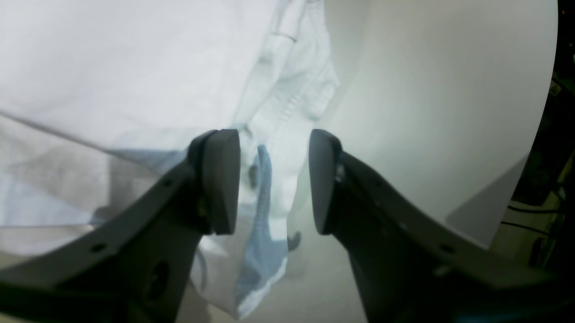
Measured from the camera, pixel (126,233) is 5.7 cm away.
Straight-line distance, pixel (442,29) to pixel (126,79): 23.4 cm.
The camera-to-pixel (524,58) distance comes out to 23.9 cm.
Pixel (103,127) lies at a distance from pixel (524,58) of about 36.2 cm.
